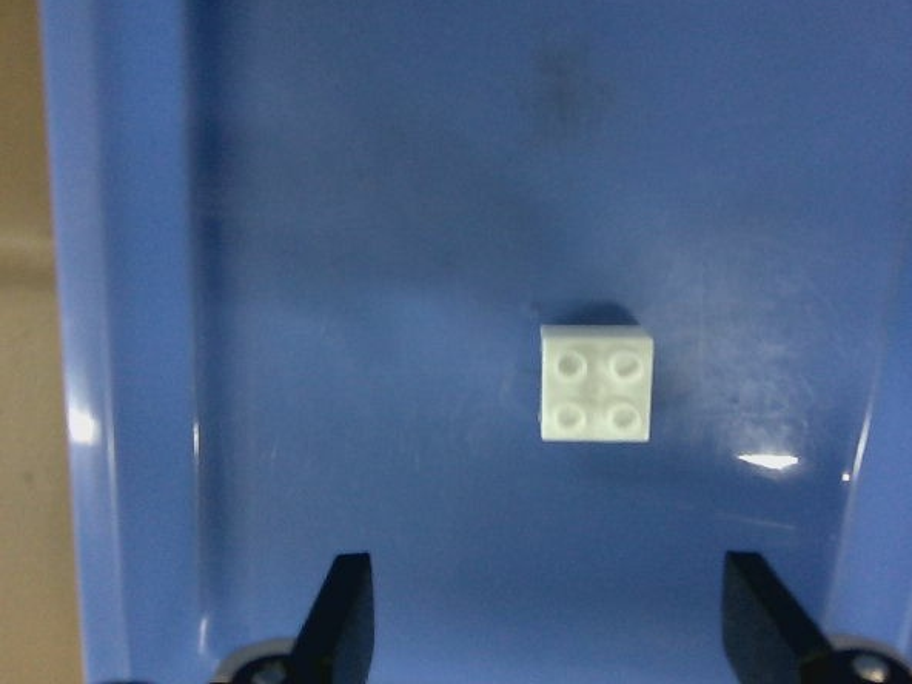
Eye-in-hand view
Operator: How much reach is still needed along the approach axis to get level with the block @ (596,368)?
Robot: 7.7cm
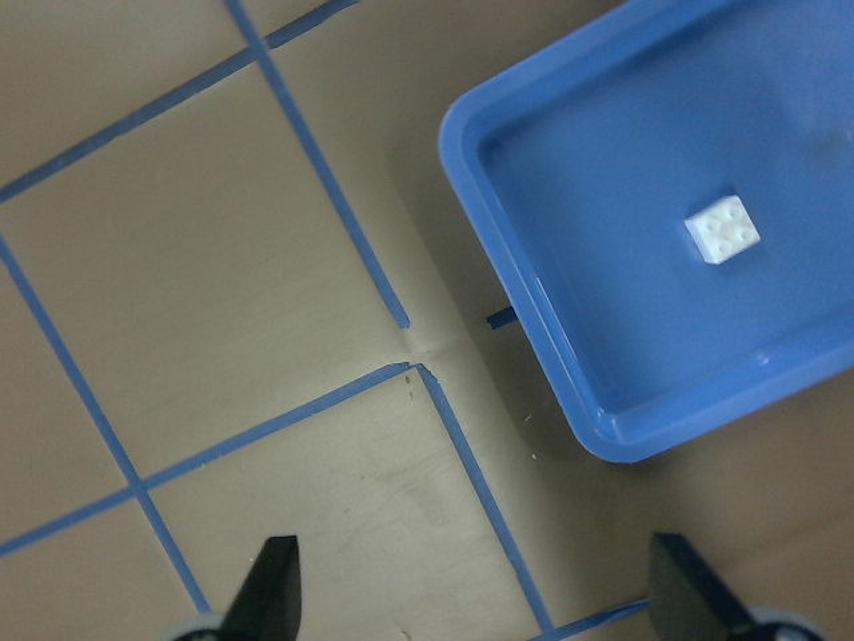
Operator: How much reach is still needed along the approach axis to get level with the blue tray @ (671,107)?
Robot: 27.3cm
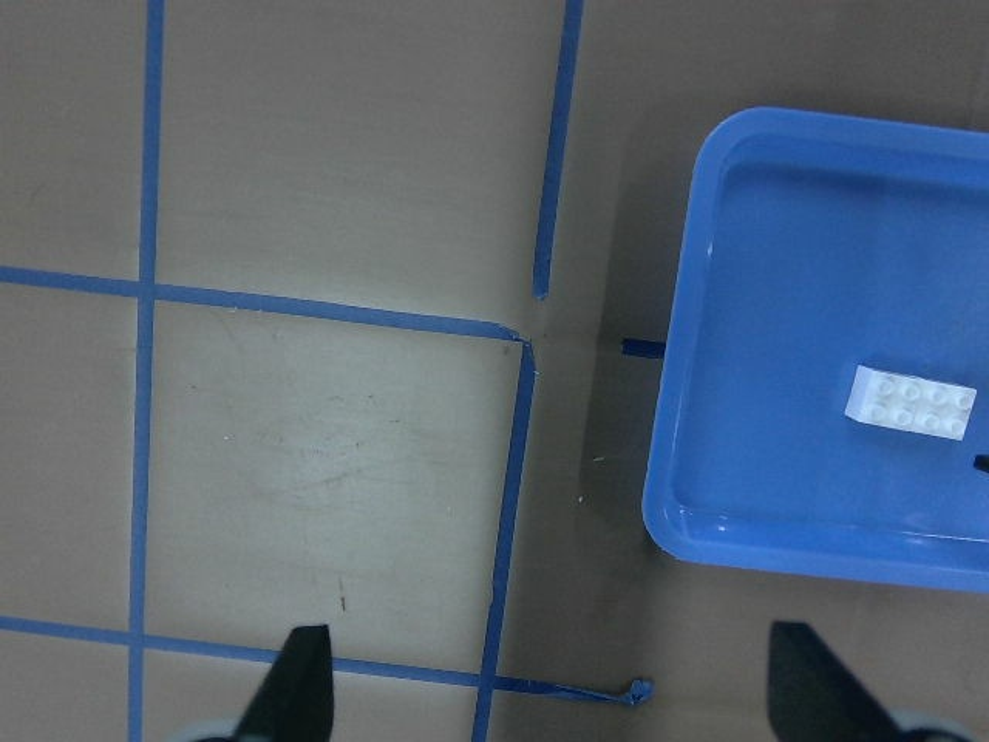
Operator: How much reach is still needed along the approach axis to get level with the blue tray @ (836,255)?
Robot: 28.1cm
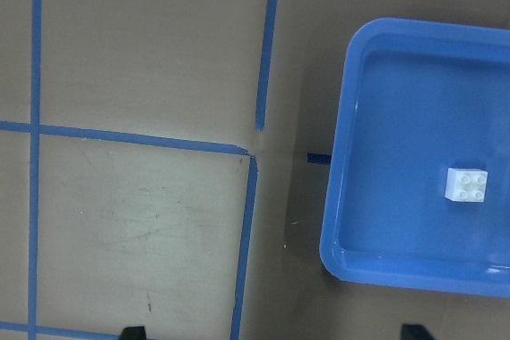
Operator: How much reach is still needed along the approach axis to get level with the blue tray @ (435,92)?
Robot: 28.3cm
